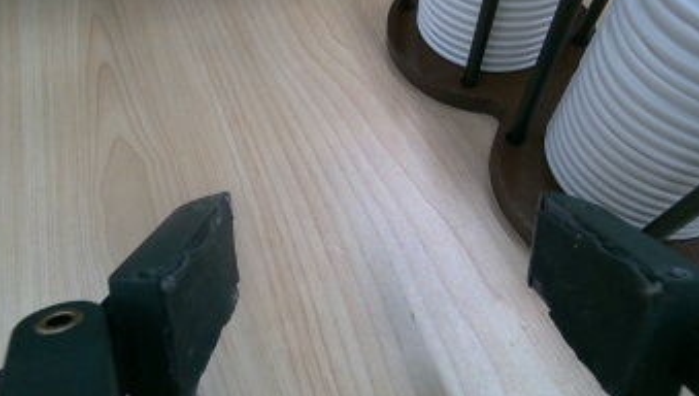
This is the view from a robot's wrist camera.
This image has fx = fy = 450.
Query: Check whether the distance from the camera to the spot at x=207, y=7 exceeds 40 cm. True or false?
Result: false
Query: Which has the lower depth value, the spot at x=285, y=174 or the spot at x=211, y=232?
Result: spot at x=211, y=232
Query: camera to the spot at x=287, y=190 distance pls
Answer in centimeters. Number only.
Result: 20.4
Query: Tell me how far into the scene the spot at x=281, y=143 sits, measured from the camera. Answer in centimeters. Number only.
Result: 21.8
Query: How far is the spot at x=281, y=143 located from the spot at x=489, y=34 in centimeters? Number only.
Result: 10.6
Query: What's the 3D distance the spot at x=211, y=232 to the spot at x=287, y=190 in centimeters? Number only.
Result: 12.0
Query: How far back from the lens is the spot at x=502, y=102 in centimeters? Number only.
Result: 20.9
